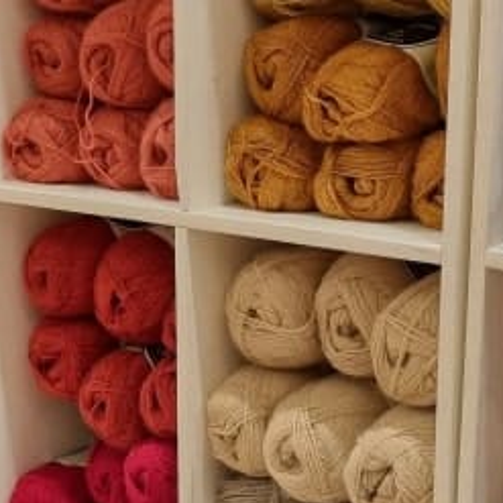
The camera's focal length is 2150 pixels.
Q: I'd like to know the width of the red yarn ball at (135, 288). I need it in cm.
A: 7.6cm
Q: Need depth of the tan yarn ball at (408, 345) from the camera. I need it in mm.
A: 1314mm
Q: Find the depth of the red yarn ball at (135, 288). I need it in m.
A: 1.457m
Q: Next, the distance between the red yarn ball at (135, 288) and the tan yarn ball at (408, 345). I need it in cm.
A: 23.1cm
